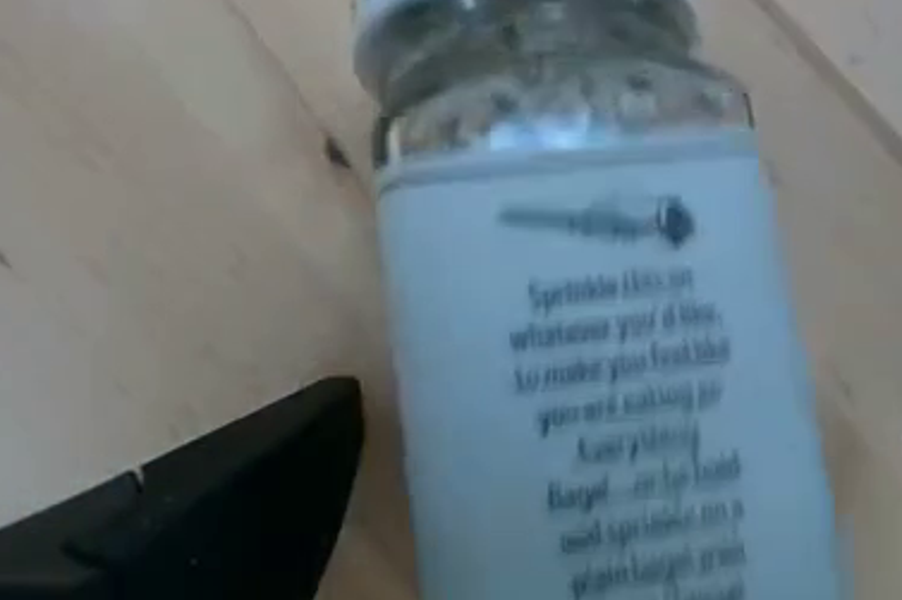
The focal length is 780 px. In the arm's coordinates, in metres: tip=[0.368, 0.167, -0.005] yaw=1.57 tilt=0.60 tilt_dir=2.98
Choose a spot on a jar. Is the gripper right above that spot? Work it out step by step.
Jar: pixel (618, 481)
Going straight down, the gripper lands at: (643, 412)
Offset right in the image ~ -0.009 m
Offset up in the image ~ -0.008 m
Image right, in the arm's axes = (cos(yaw), sin(yaw)) = (cos(1.57), sin(1.57)) = (0.001, 1.000)
Image up, in the arm's axes = (-sin(yaw), cos(yaw)) = (-1.000, 0.001)
Move = offset right * image right + offset up * image up = -0.009 * (0.001, 1.000) + (-0.008) * (-1.000, 0.001) = (0.008, -0.009) m
New position = tip + move = (0.368, 0.167) + (0.008, -0.009) = (0.376, 0.158) m
Distance to move = sqrt(0.008**2 + (-0.009)**2) = 0.012 m
Lined up (within 0.02 m)? 0.012 < 0.02, so yes
